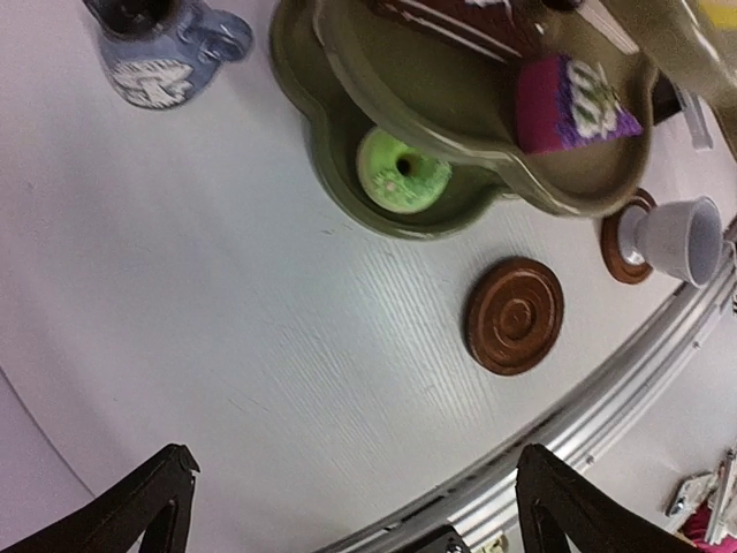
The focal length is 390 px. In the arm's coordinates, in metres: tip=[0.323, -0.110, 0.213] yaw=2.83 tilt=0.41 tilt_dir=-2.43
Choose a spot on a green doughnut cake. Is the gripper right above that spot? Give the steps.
Green doughnut cake: at (403, 179)
Going straight down, the gripper lands at: (297, 312)
Offset right in the picture ~ 0.071 m
Offset up in the picture ~ 0.099 m
Picture right, in the arm's axes = (cos(yaw), sin(yaw)) = (cos(2.83), sin(2.83)) = (-0.952, 0.307)
Picture up, in the arm's axes = (-sin(yaw), cos(yaw)) = (-0.307, -0.952)
Move = offset right * picture right + offset up * picture up = 0.071 * (-0.952, 0.307) + 0.099 * (-0.307, -0.952) = (-0.098, -0.072) m
Goal = tip + move = (0.323, -0.110) + (-0.098, -0.072) = (0.225, -0.182) m
Distance to move = sqrt((-0.098)**2 + (-0.072)**2) = 0.122 m
Lined up (within 0.02 m)? 0.122 >= 0.02, so no
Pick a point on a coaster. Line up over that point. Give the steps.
Coaster: at (515, 302)
Going straight down, the gripper lands at: (297, 312)
Offset right in the picture ~ 0.191 m
Offset up in the picture ~ 0.001 m
Picture right, in the arm's axes = (cos(yaw), sin(yaw)) = (cos(2.83), sin(2.83)) = (-0.952, 0.307)
Picture up, in the arm's axes = (-sin(yaw), cos(yaw)) = (-0.307, -0.952)
Move = offset right * picture right + offset up * picture up = 0.191 * (-0.952, 0.307) + 0.001 * (-0.307, -0.952) = (-0.182, 0.058) m
Goal = tip + move = (0.323, -0.110) + (-0.182, 0.058) = (0.141, -0.052) m
Distance to move = sqrt((-0.182)**2 + 0.058**2) = 0.191 m
Lined up already (within 0.02 m)? 0.191 >= 0.02, so no
